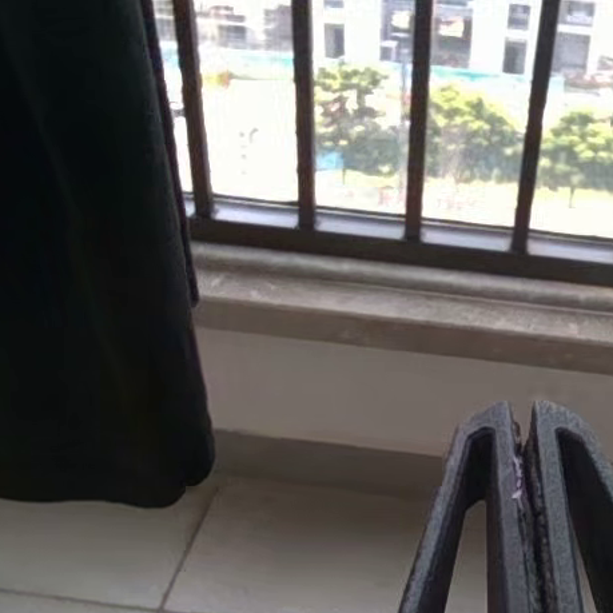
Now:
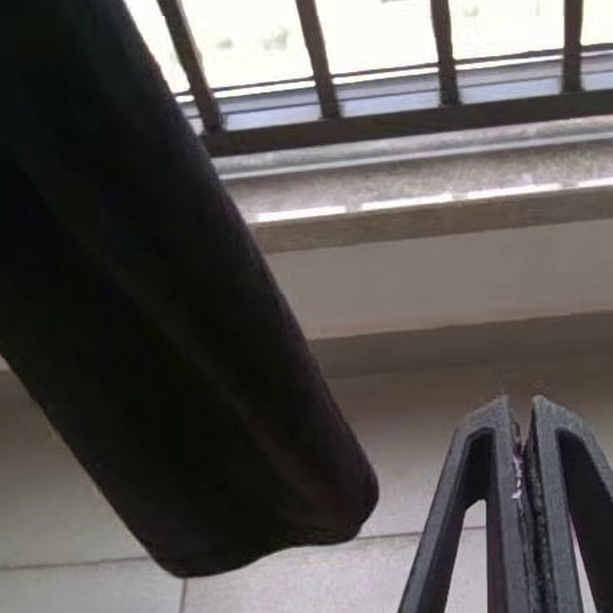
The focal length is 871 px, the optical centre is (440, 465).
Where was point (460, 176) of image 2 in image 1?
[513, 314]
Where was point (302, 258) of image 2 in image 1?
[348, 352]
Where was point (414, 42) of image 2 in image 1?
[498, 210]
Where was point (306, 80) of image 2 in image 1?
[395, 216]
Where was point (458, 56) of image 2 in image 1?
[533, 226]
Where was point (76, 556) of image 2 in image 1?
[41, 588]
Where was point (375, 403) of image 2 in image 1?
[377, 524]
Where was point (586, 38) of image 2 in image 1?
out of view
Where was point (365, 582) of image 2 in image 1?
out of view
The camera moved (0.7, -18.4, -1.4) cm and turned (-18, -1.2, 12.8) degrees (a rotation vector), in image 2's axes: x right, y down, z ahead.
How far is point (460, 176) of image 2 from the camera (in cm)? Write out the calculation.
In image 1: (513, 314)
Lens distortion: small
Corrected for the turn = (513, 314) rotated by (18, 1.2, -12.8) degrees = (468, -10)
Disparity in y = -10 - 176 = -186 px
Pixels from centre = -10 - 465 = -475 px
Depth = (focal length * move down - pixels from centre * move ahead) / disparity = (871 * (-18.4) - (-475) * (-1.4)) / (-186) = (-16026.4 - 665) / (-186) = -16691.4 / (-186) = 89.7 cm
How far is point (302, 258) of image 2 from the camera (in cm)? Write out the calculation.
In image 1: (348, 352)
Lens distortion: small
Corrected for the turn = (348, 352) rotated by (18, 1.2, -12.8) degrees = (301, 79)
Disparity in y = 79 - 258 = -179 px
Pixels from centre = 79 - 465 = -386 px
Depth = (focal length * move down - pixels from centre * move ahead) / disparity = (871 * (-18.4) - (-386) * (-1.4)) / (-179) = (-16026.4 - 540.4) / (-179) = -16566.8 / (-179) = 92.6 cm
